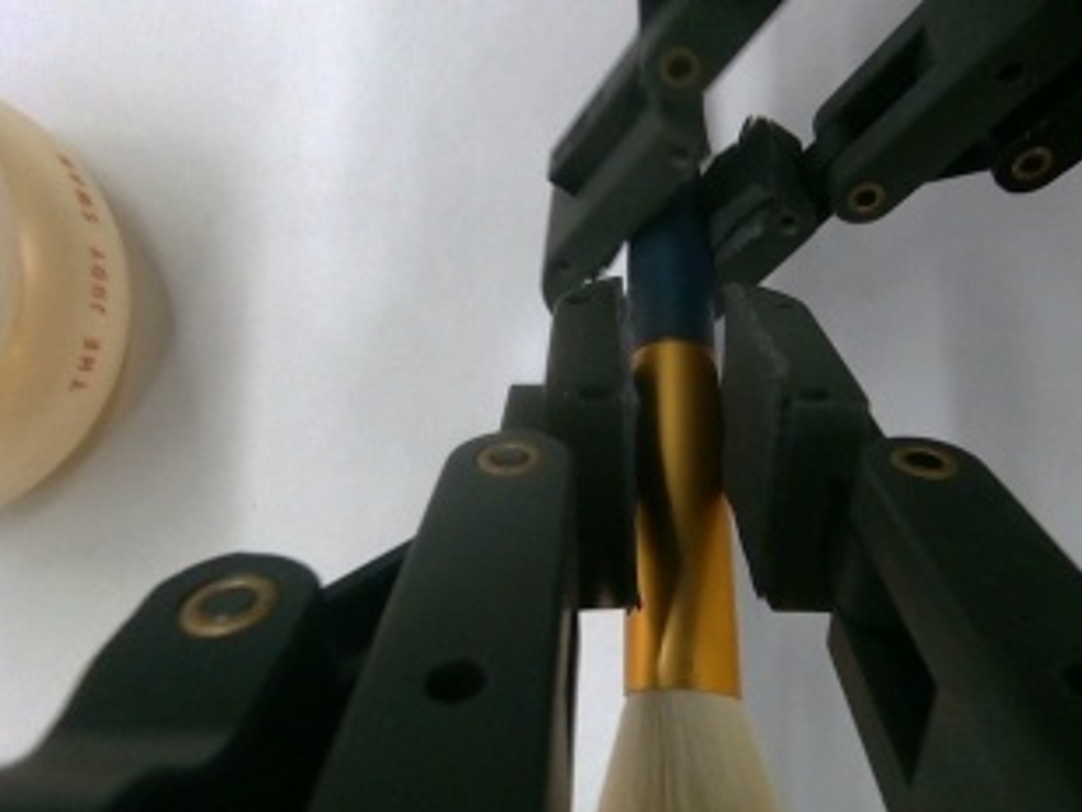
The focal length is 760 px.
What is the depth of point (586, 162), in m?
0.12
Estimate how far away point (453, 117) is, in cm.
18.8
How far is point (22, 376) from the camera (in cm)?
15.1
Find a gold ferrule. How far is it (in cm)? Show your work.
Location: (684, 621)
Opposite edges: (682, 341), (682, 687)
Span in pixels = 687 − 341 = 346 px
Real span ≈ 4.4 cm
Depth = focal length × real span ÷ span in pixels = 760 × 4.4 ÷ 346 = 9.7 cm
